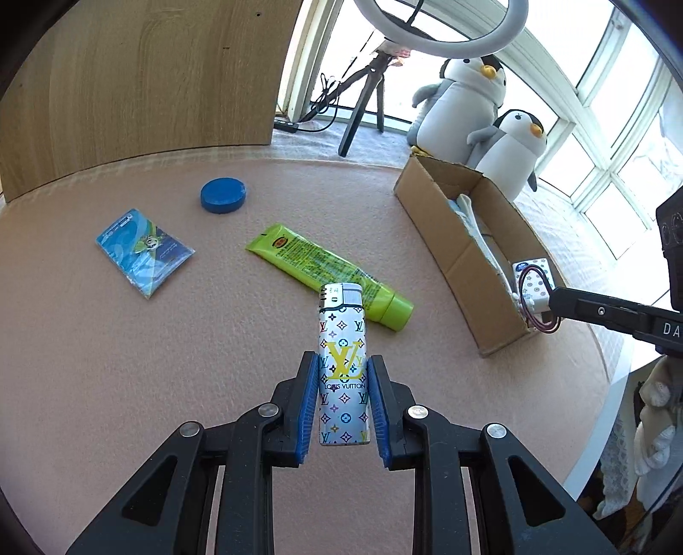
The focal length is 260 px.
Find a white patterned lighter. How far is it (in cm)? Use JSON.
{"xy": [342, 363], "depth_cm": 11.5}
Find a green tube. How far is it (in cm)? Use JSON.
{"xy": [325, 273], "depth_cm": 22.0}
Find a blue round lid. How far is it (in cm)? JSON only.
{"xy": [223, 195], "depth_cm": 23.7}
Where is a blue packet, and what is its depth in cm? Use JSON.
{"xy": [144, 252], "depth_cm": 18.1}
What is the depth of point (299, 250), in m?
0.228
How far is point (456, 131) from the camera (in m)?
0.406
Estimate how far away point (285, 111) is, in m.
0.397
